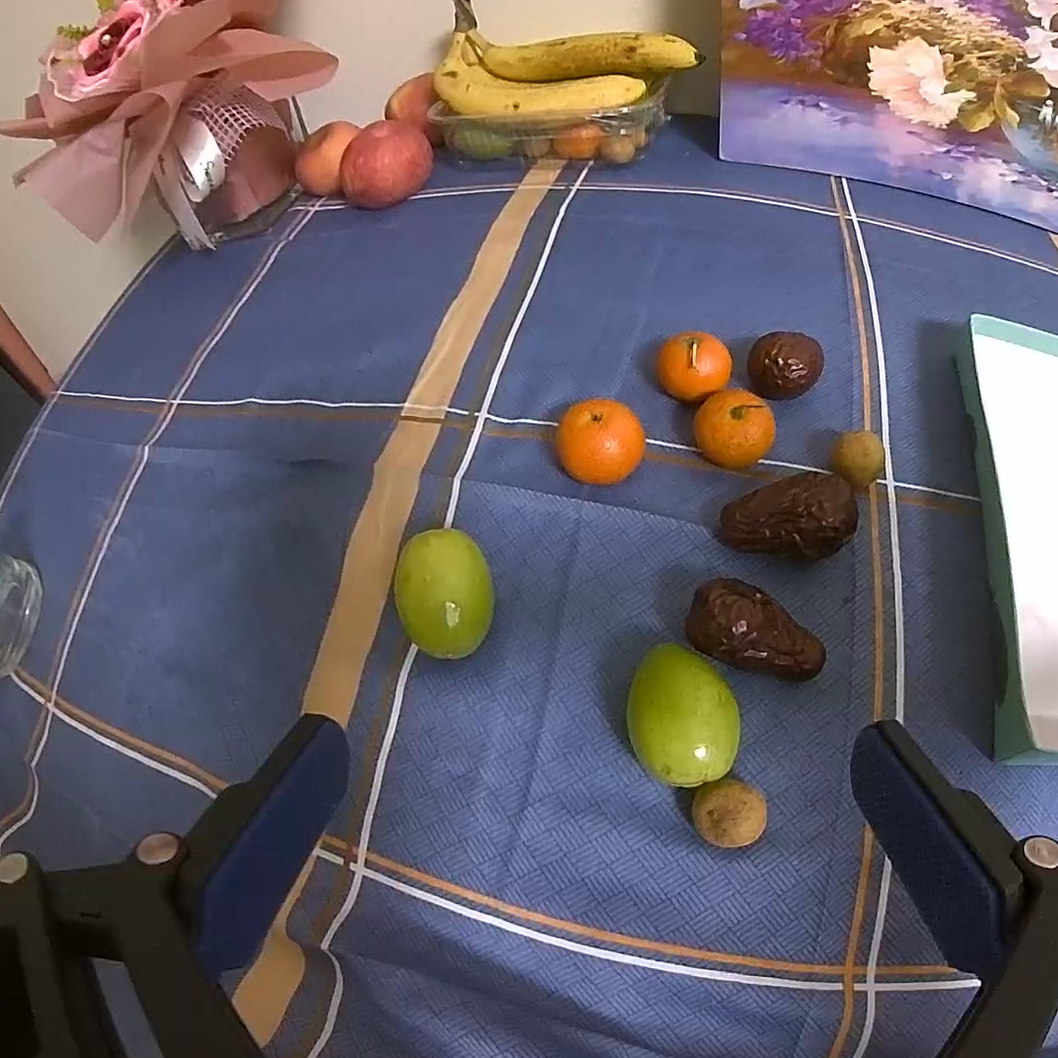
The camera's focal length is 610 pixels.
### What is the depth value of the green fruit at 680,700, in cm? A rough figure will do. Return JSON.
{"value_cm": 20}

### Any idea how wide the green fruit at 680,700 is, in cm? A rough figure will do. Return JSON.
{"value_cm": 4}

